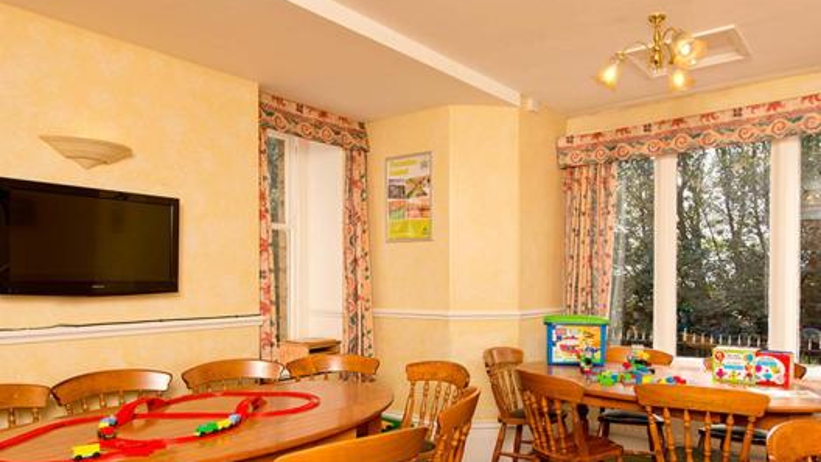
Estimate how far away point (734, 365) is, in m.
3.002
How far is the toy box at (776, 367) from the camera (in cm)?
293.1
